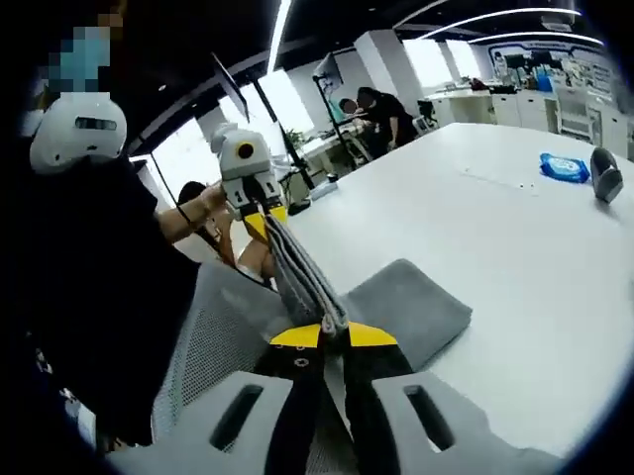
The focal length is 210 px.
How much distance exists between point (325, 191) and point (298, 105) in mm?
4073

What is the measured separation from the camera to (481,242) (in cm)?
30.5

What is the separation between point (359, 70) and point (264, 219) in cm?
514.7

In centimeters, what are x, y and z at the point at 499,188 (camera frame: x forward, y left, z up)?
(38.5, -42.7, 10.5)

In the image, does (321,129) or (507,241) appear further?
(321,129)

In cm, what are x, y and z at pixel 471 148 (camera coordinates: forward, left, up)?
(62.0, -54.5, 31.3)

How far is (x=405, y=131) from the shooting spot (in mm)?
1942

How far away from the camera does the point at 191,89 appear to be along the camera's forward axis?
2563 mm

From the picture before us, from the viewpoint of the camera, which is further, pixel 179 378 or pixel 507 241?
pixel 507 241

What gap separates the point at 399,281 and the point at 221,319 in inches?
11.42

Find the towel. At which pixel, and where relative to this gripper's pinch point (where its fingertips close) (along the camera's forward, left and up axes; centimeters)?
[406, 309], offset (15.9, -10.7, -6.5)

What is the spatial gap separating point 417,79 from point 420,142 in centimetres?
407.2

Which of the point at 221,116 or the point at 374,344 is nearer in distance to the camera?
the point at 374,344

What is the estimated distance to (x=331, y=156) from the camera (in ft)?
9.381

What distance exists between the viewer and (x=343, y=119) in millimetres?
1837

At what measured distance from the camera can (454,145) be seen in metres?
0.707

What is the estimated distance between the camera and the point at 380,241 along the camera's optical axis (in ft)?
1.468

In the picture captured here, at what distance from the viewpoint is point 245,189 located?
11.22 inches
